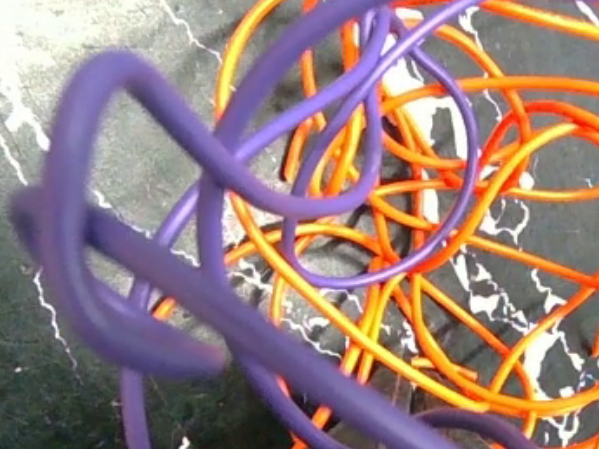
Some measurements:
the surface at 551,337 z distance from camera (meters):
0.17
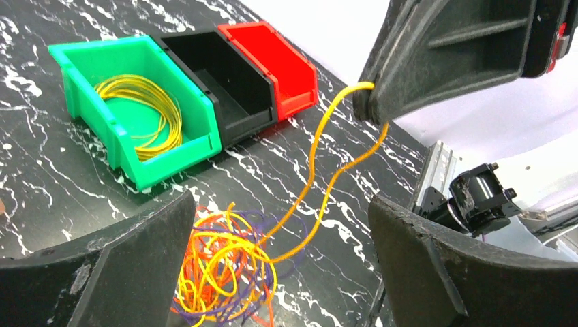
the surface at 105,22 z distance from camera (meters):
0.50
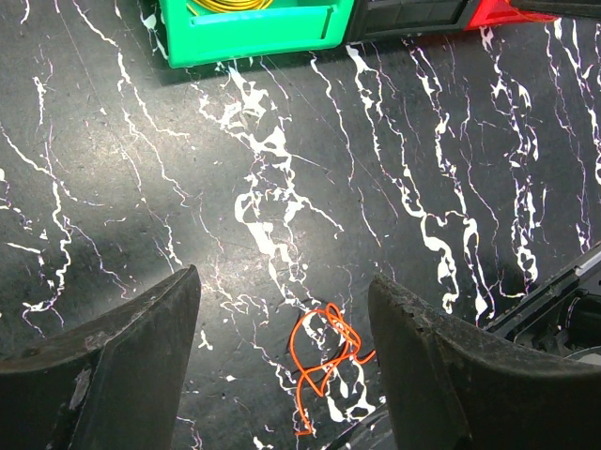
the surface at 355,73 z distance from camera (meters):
0.33
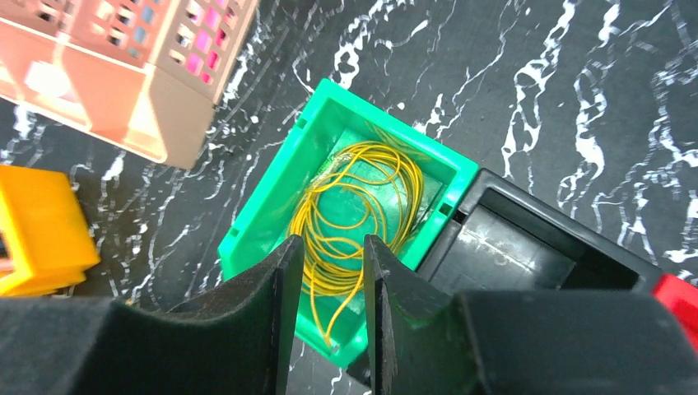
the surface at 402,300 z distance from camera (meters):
0.08
